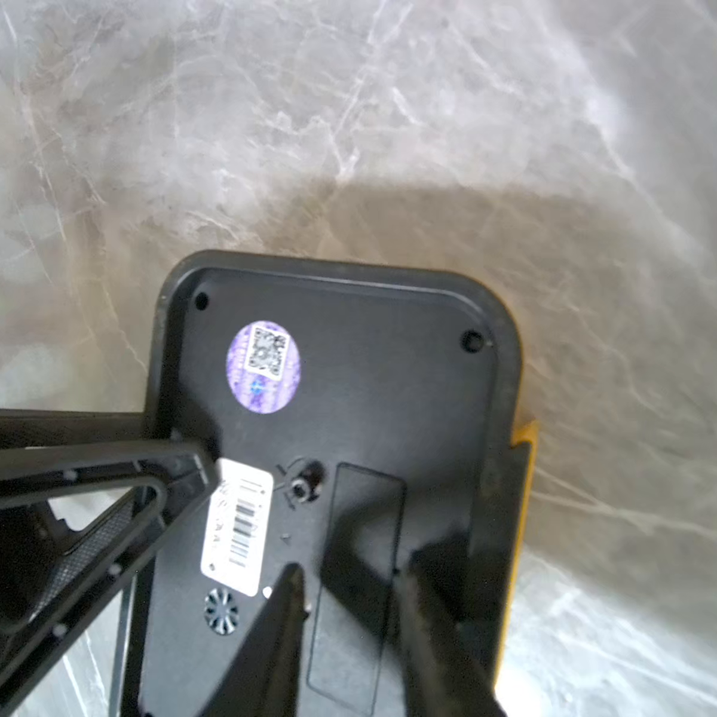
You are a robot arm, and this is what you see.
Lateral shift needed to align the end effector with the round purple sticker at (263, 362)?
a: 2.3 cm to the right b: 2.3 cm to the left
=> b
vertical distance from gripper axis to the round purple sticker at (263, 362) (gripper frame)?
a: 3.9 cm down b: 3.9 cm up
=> b
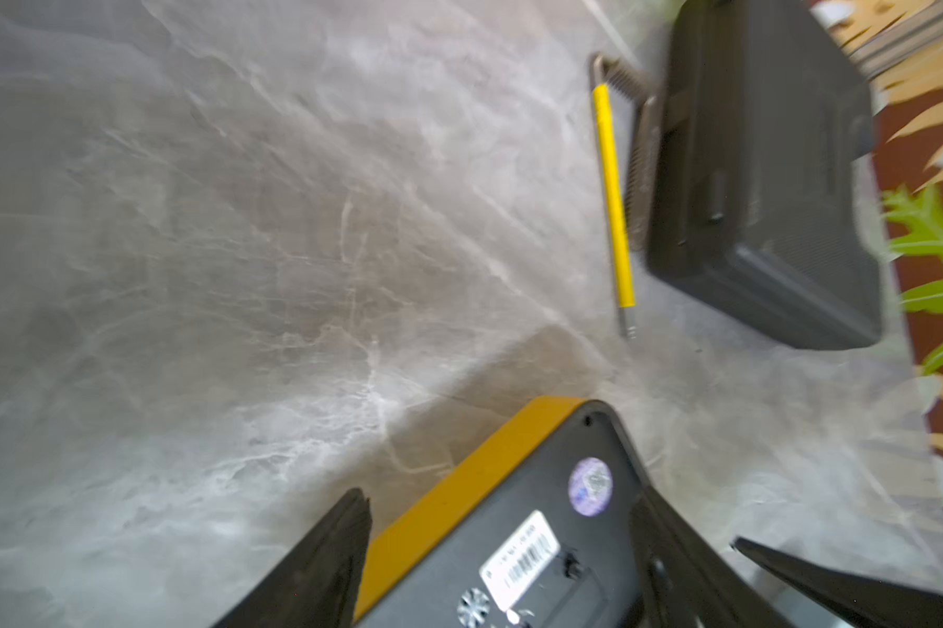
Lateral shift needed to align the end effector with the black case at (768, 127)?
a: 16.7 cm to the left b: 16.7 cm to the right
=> b
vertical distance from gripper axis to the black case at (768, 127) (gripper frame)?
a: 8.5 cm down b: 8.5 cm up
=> b
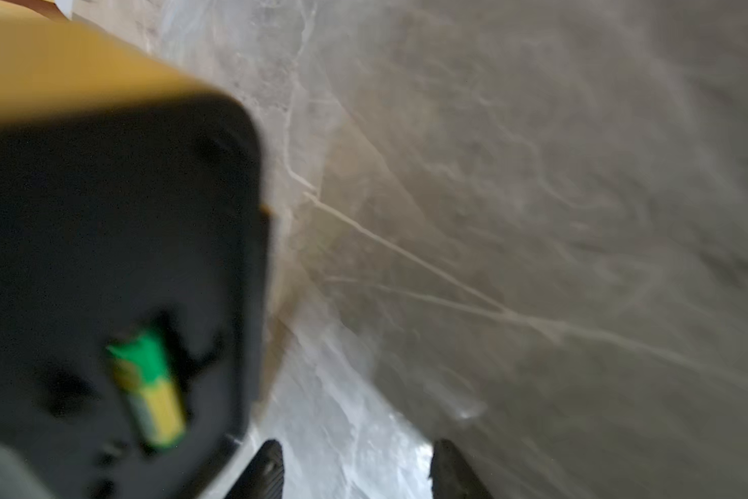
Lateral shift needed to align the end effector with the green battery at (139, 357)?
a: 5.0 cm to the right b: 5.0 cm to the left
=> b
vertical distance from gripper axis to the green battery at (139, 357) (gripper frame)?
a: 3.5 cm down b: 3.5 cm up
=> b
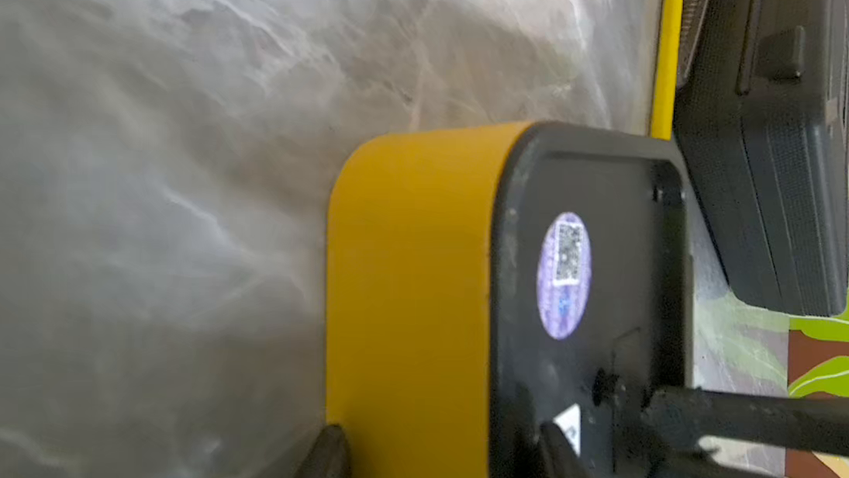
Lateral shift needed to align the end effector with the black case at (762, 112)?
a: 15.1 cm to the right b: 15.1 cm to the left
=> a
